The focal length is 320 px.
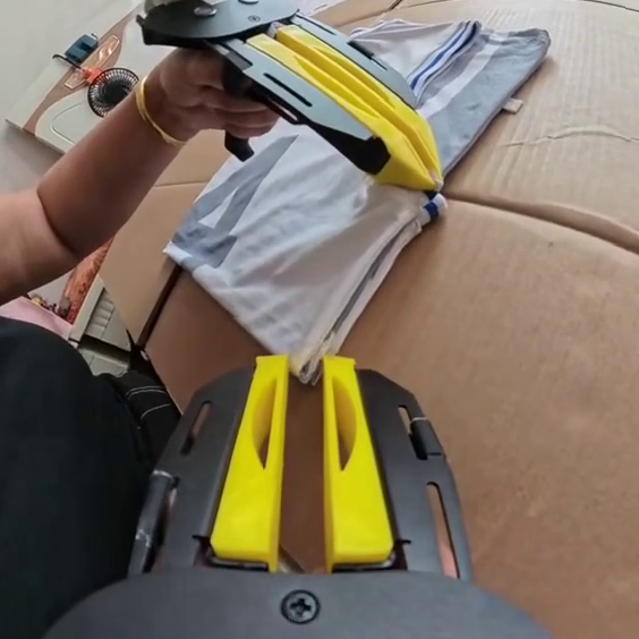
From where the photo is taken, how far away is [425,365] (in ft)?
0.88

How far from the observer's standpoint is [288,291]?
0.38 m

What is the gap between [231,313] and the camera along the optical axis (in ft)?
1.40

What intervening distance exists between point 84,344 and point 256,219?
1543 mm

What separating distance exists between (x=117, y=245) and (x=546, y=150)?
129.6 cm

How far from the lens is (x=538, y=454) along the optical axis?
0.19m

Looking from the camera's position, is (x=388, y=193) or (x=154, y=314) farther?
(x=154, y=314)

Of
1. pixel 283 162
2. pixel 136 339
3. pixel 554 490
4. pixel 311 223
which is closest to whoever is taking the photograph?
pixel 554 490

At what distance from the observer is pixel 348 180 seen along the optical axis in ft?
1.30

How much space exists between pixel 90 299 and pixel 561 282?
1.80 metres

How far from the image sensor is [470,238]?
0.29 m

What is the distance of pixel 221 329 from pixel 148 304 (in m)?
0.31

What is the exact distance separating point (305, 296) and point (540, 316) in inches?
9.38

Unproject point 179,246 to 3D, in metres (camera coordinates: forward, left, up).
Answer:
(0.614, 0.286, 0.157)

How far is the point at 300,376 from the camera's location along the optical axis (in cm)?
32.4

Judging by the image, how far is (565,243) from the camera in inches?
9.20

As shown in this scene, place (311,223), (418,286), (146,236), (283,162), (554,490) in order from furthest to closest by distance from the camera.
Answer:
(146,236), (283,162), (311,223), (418,286), (554,490)

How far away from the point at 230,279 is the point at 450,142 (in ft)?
1.14

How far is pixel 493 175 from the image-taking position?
0.30 metres

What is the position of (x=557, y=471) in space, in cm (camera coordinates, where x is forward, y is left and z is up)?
(17.5, -17.5, -10.2)

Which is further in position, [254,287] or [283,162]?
[283,162]

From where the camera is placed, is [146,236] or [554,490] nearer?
[554,490]

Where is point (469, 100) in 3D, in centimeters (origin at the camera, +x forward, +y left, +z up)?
(34.6, -19.9, 29.3)
